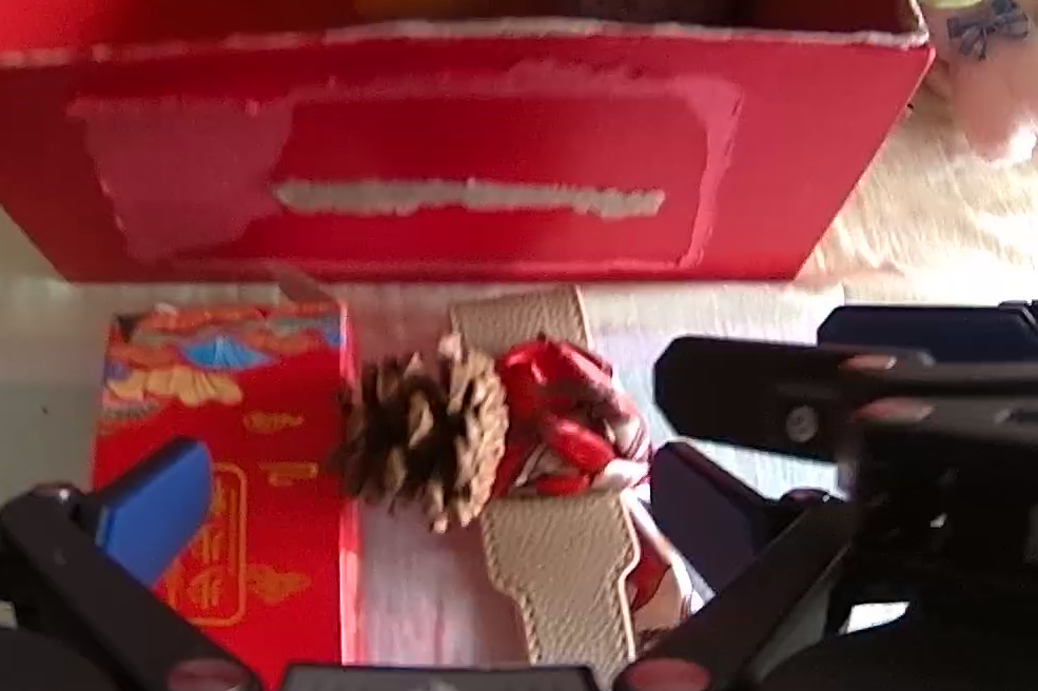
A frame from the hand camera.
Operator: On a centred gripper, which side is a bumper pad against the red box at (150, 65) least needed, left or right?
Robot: right
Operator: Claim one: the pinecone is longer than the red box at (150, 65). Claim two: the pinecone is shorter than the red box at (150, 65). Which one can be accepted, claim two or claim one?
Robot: claim two
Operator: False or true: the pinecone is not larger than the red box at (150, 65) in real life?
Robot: true
